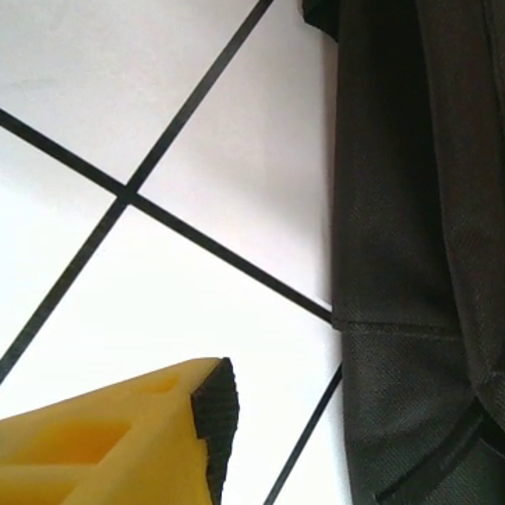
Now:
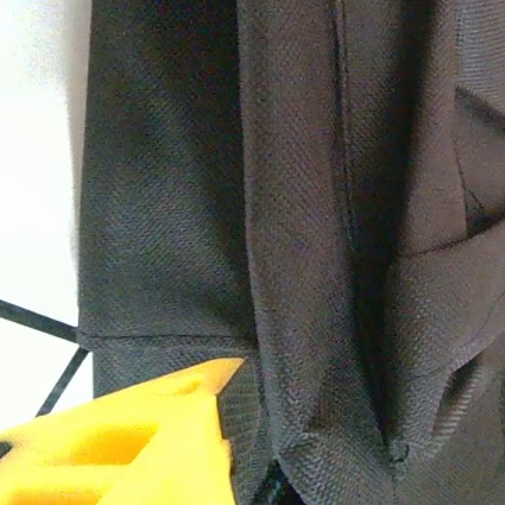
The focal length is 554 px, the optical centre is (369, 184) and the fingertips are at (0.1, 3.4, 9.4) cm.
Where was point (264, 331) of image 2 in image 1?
[460, 299]
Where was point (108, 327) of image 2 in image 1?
[351, 314]
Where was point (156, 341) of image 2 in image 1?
[384, 327]
